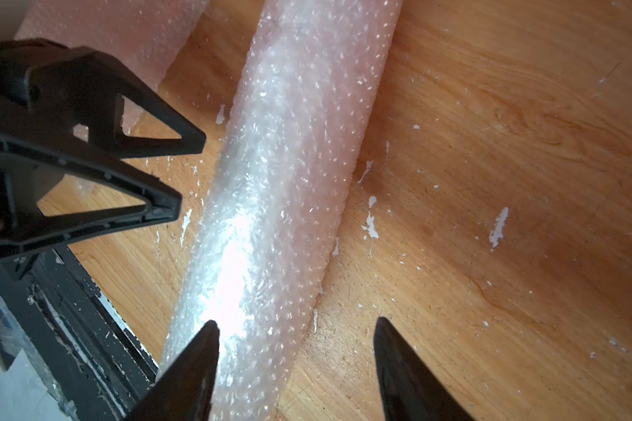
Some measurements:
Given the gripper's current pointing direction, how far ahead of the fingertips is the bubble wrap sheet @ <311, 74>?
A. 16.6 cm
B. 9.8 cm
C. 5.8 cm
B
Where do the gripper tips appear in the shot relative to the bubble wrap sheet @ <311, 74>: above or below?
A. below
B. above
A
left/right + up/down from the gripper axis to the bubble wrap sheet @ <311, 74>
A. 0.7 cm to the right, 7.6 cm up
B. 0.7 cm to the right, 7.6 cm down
A
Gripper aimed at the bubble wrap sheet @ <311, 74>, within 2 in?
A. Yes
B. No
B
